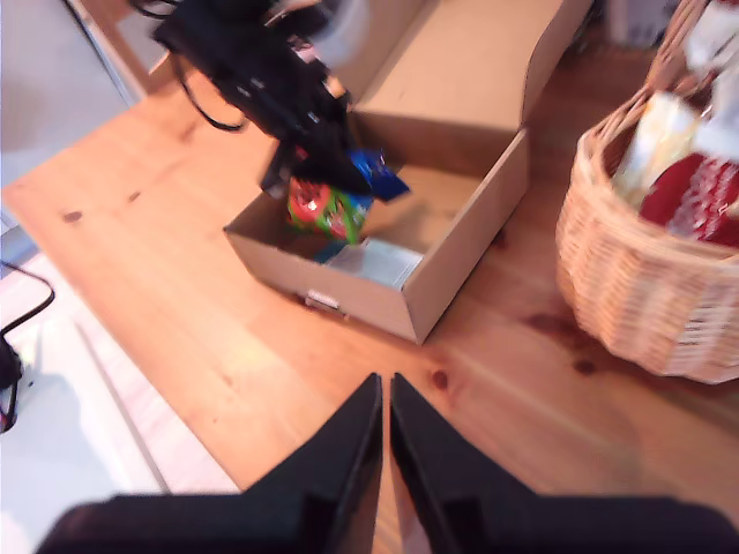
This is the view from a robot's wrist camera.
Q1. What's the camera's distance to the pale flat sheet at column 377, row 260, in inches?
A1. 19.1 inches

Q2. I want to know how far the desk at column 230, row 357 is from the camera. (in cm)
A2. 45.1 centimeters

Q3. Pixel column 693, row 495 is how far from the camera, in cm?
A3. 29.8 centimeters

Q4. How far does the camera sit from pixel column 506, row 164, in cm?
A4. 43.8 centimeters

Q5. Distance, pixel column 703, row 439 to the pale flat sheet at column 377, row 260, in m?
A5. 0.283 meters

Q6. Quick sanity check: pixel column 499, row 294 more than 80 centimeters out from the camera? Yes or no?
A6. no

